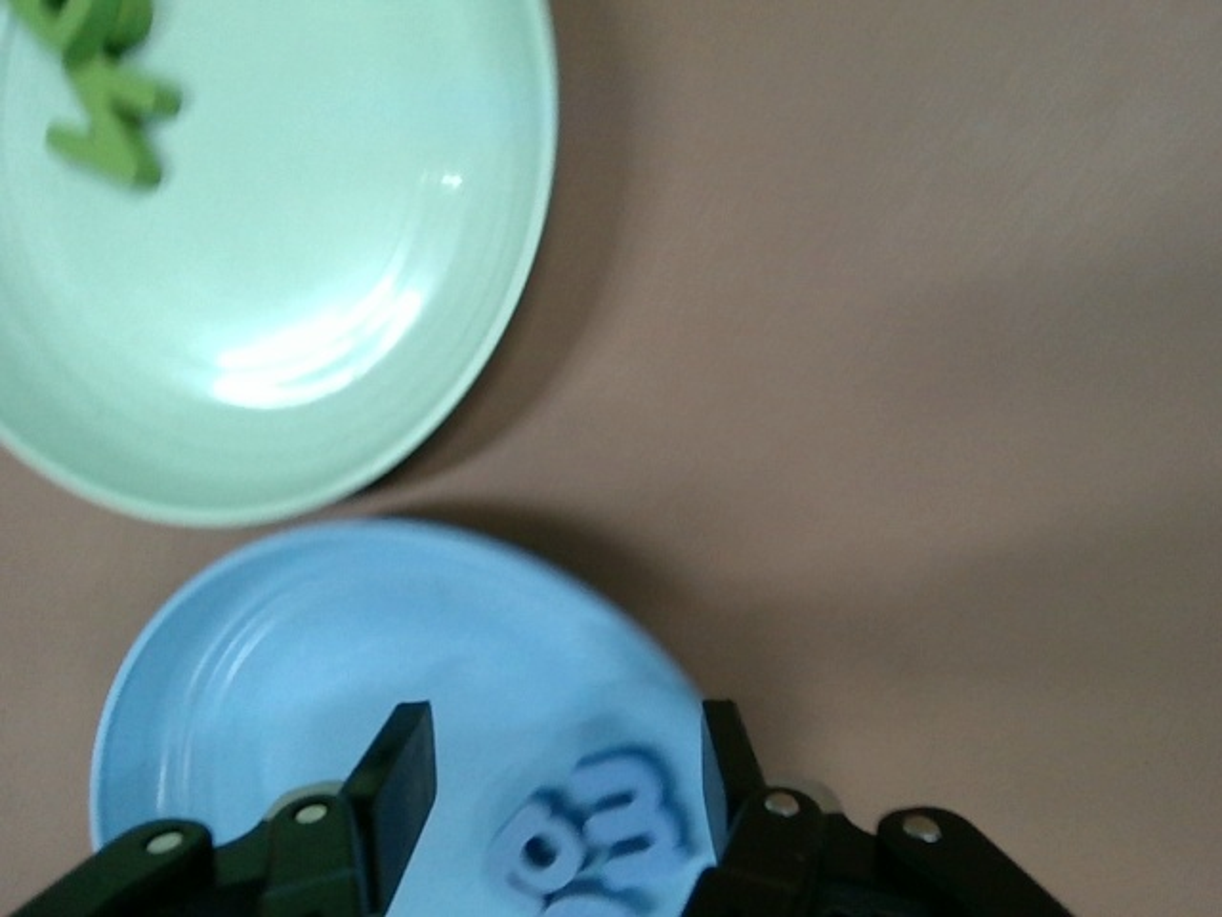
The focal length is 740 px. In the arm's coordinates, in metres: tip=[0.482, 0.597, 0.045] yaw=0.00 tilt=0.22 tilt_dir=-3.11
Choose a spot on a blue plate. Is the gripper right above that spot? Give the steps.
Blue plate: pixel (252, 696)
Spot straight below the gripper: (606, 660)
Error right in the image ≈ -0.110 m
Error up in the image ≈ -0.017 m
Image right, in the arm's axes = (cos(yaw), sin(yaw)) = (cos(0.00), sin(0.00)) = (1.000, 0.000)
Image up, in the arm's axes = (-sin(yaw), cos(yaw)) = (0.000, 1.000)
Move = error right × image right + error up × image up = -0.110 × (1.000, 0.000) + (-0.017) × (0.000, 1.000) = (-0.110, -0.017) m
Target = tip + move = (0.482, 0.597) + (-0.110, -0.017) = (0.372, 0.580) m
Distance to move = √((-0.110)² + (-0.017)²) = 0.111 m
Lined up (within 0.02 m)? 0.111 ≥ 0.02, so no
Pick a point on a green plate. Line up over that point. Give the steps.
Green plate: pixel (235, 339)
Spot straight below the gripper: (606, 660)
Error right in the image ≈ -0.108 m
Error up in the image ≈ 0.090 m
Image right, in the arm's axes = (cos(yaw), sin(yaw)) = (cos(0.00), sin(0.00)) = (1.000, 0.000)
Image up, in the arm's axes = (-sin(yaw), cos(yaw)) = (0.000, 1.000)
Move = error right × image right + error up × image up = -0.108 × (1.000, 0.000) + 0.090 × (0.000, 1.000) = (-0.108, 0.090) m
Target = tip + move = (0.482, 0.597) + (-0.108, 0.090) = (0.374, 0.687) m
Distance to move = √((-0.108)² + 0.090²) = 0.141 m
Lined up before the move (within 0.02 m)? 0.141 ≥ 0.02, so no
